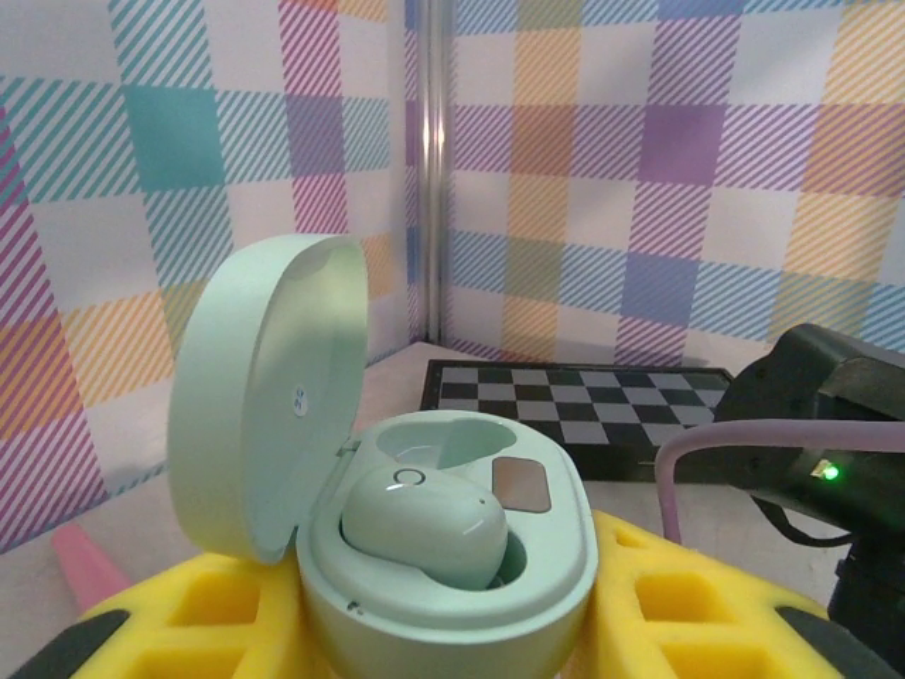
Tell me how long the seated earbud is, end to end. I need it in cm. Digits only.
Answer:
2.0
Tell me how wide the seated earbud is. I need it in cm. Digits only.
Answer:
1.2
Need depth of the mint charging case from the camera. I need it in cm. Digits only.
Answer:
5.6
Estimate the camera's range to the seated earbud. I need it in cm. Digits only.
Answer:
6.5
